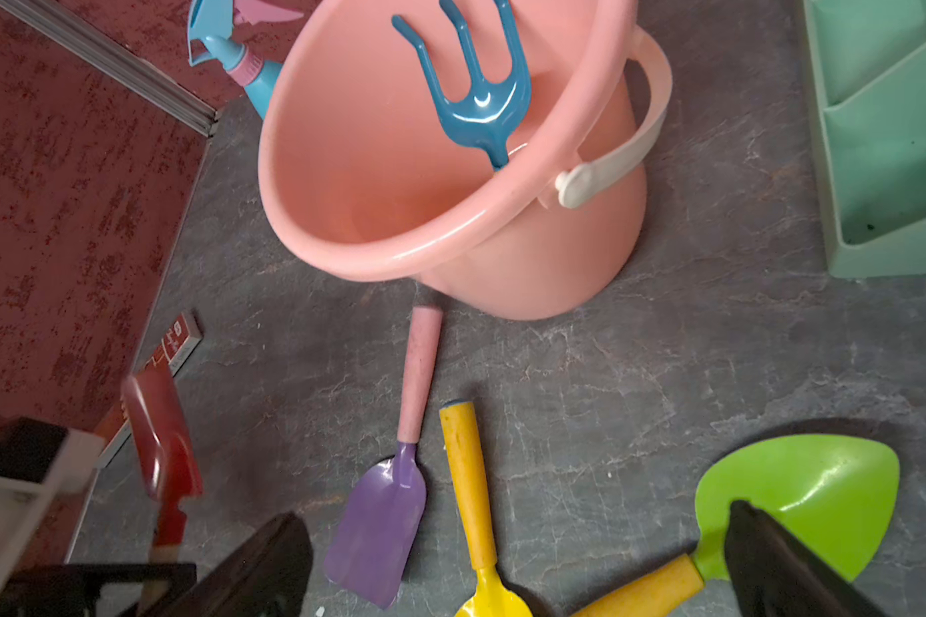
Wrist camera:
Question: Turned upside down, would this picture show the purple blade on the gripper's left?
a: yes b: no
Answer: b

Question: If the camera image were accidentally flipped horizontally twice, which side of the gripper would the purple blade be on, right or left?
a: right b: left
Answer: b

